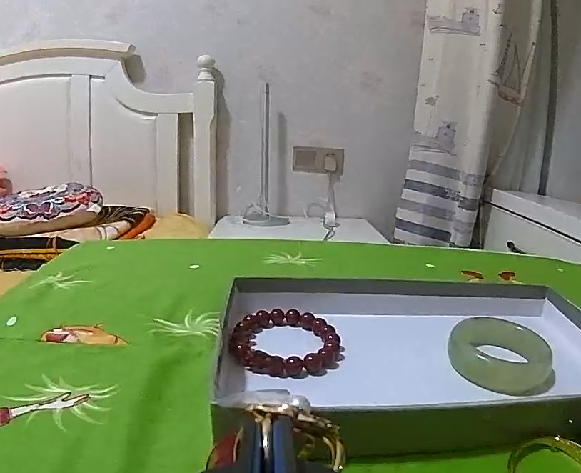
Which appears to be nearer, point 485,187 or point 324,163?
point 485,187

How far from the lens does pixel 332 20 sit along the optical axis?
1.411 metres

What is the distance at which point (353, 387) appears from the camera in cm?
25.3

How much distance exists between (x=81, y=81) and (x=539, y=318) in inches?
60.60

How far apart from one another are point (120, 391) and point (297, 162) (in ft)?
4.415

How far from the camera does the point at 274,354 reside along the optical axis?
0.287 metres

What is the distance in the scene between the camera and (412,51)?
144.0cm

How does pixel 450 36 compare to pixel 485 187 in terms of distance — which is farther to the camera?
pixel 450 36

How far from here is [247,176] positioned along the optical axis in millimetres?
1528

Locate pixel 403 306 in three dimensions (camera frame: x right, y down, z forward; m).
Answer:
(0.095, 0.056, 0.356)

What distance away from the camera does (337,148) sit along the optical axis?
1522mm

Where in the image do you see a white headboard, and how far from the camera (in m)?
[70,111], 1.405 m

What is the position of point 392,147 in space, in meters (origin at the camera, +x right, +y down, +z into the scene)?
(0.359, -0.324, 1.526)

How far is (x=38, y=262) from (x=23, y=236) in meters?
0.097

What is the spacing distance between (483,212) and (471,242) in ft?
0.282

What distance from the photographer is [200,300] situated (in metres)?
0.380

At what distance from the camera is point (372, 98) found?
148.4cm

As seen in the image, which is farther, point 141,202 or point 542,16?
point 141,202
